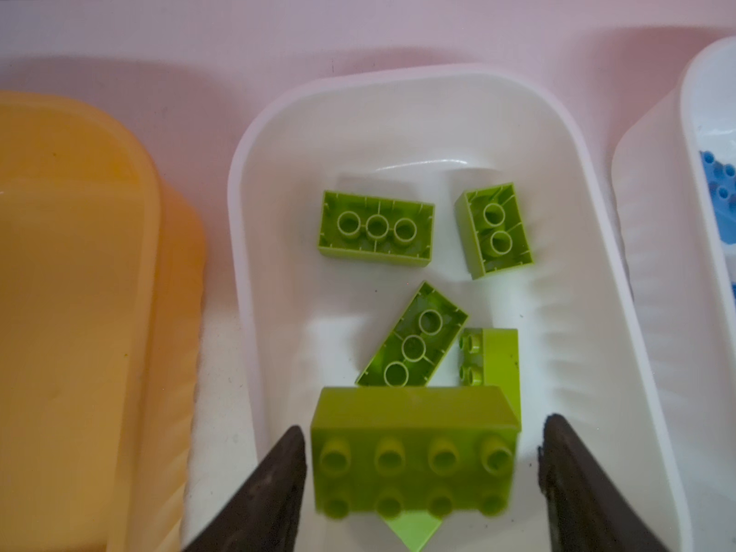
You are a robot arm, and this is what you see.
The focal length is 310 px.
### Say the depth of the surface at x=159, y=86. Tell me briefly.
About 21.1cm from the camera.

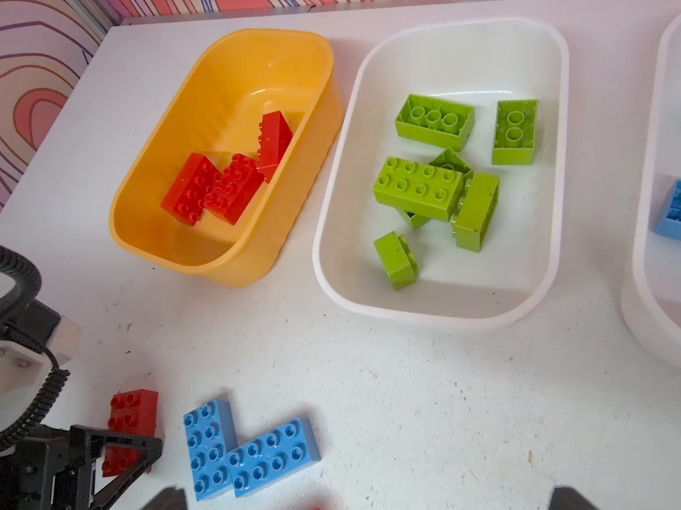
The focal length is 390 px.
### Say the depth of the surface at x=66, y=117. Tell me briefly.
About 60.5cm from the camera.

